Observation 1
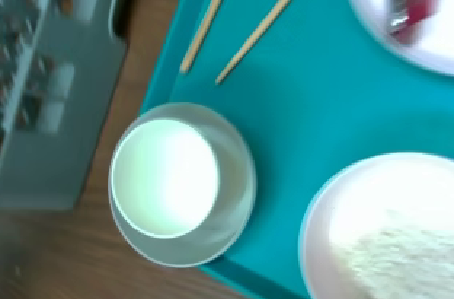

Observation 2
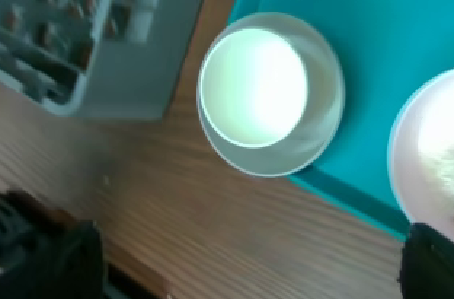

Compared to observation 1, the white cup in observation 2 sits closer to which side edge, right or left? Right.
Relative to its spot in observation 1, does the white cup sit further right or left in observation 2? Right.
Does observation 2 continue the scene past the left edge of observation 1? Yes.
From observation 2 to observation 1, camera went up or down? Up.
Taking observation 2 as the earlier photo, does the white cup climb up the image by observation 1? No.
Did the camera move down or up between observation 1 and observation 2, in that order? Down.
